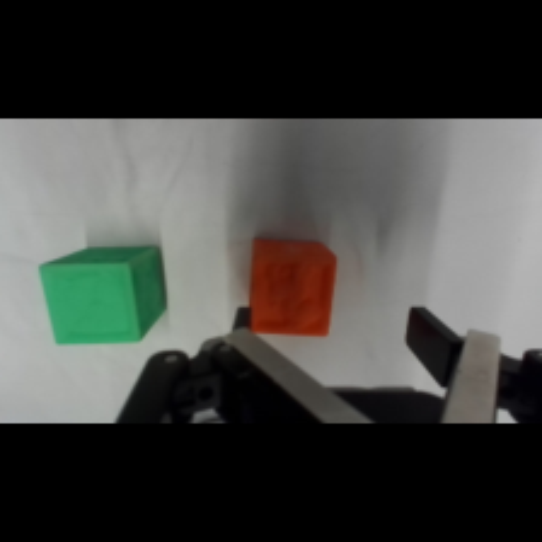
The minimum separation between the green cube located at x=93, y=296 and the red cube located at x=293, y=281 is 70 mm.
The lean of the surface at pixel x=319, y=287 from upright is 85 degrees.
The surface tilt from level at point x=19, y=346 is 0 degrees.
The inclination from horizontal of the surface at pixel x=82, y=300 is 2 degrees.
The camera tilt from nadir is 14 degrees.
